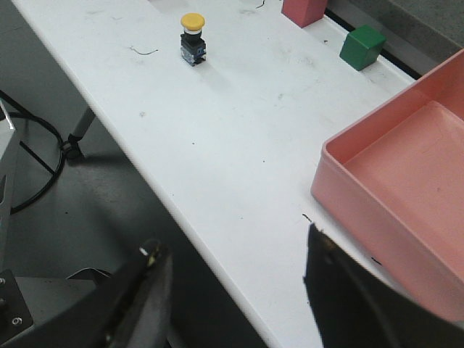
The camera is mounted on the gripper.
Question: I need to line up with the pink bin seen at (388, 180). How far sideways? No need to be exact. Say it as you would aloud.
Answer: twenty-two centimetres to the right

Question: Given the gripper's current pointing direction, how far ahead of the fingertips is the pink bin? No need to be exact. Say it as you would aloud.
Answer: thirty-six centimetres

